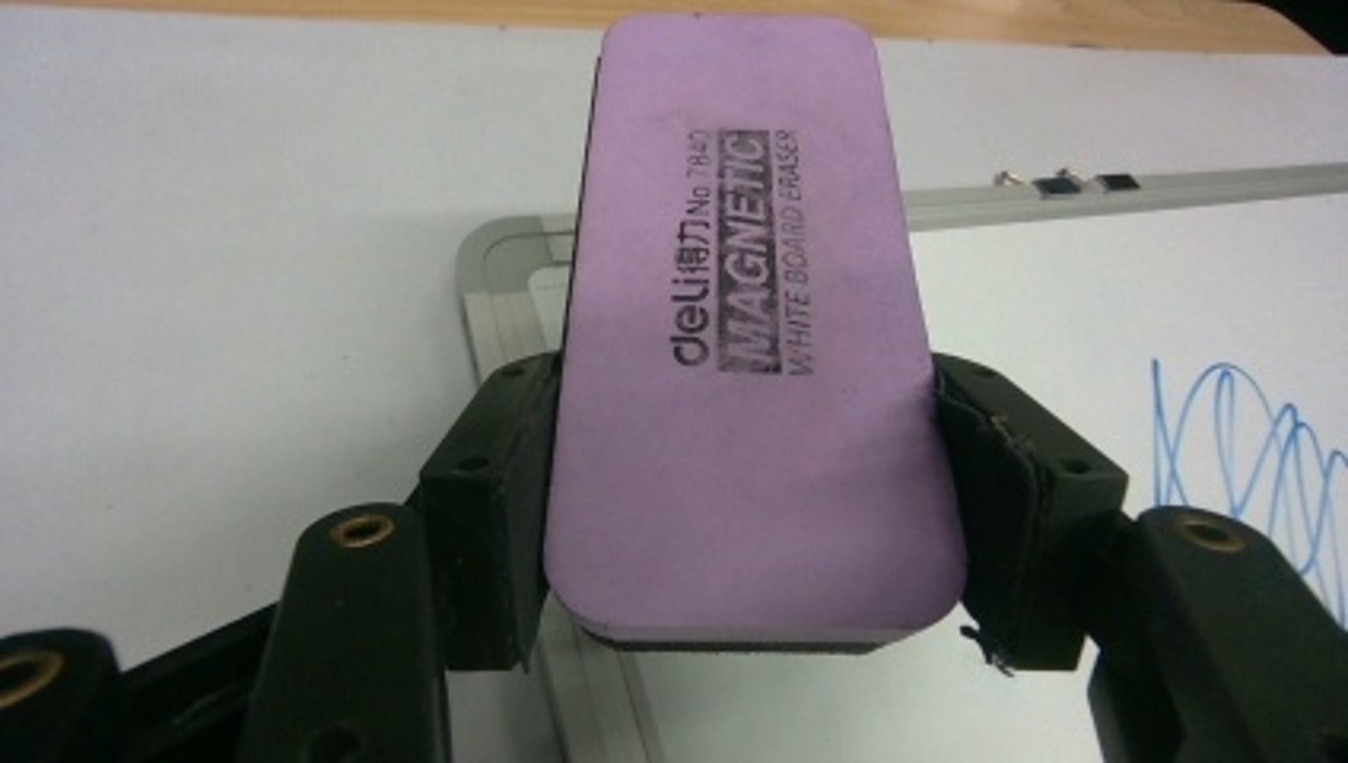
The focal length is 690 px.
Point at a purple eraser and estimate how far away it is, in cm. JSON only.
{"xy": [755, 516], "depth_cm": 7.8}
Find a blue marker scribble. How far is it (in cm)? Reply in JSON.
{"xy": [1247, 465], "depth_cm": 20.5}
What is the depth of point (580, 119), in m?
0.24
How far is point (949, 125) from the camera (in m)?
0.28
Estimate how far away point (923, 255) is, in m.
0.22
